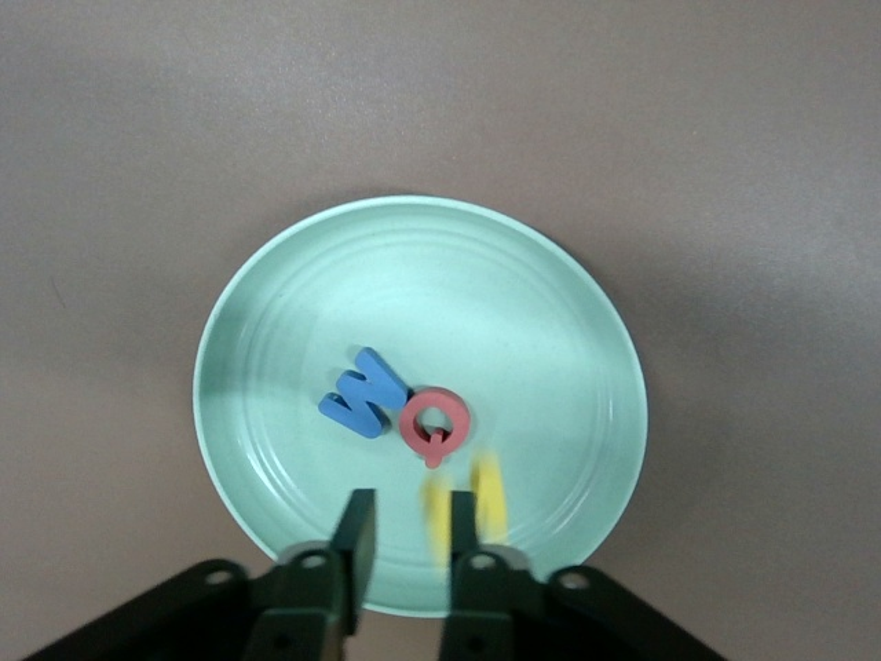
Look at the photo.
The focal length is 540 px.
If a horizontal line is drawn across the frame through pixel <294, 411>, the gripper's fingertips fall below it.
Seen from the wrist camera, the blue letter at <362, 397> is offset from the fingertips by 3 cm left.
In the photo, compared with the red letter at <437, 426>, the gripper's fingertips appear lower.
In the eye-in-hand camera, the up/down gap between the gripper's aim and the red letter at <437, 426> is 1 cm up.
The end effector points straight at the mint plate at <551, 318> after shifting 6 cm right and 6 cm up.
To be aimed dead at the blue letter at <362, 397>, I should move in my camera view up.
